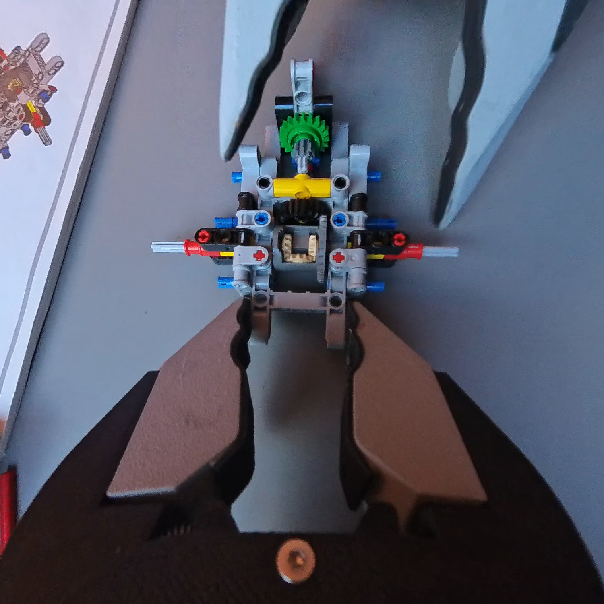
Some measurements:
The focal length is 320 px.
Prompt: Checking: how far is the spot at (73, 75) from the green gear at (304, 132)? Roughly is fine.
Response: Just about 135 millimetres.

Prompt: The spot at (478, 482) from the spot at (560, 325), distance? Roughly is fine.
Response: Roughly 128 millimetres.

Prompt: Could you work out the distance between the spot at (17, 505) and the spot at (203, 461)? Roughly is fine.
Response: I'd say 138 millimetres.

